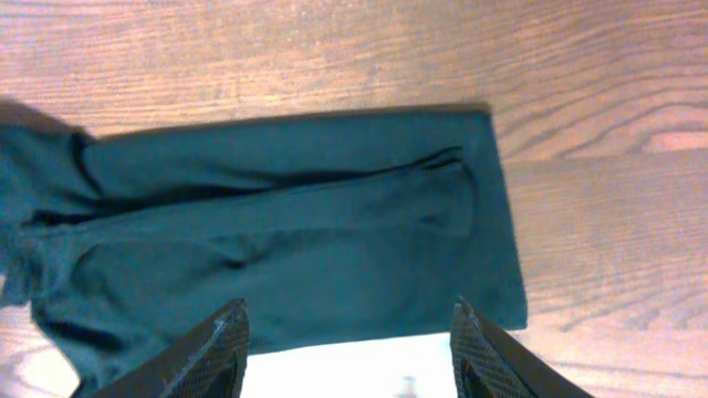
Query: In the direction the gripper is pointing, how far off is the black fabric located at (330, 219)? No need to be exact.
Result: 26 centimetres.
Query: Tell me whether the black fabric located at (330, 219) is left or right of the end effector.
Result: Left.
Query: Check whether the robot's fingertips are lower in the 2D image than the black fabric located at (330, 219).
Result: Yes.
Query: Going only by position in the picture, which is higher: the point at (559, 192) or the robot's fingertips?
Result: The point at (559, 192).
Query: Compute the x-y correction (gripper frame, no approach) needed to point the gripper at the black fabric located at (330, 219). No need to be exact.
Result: 2 centimetres to the left, 11 centimetres down.
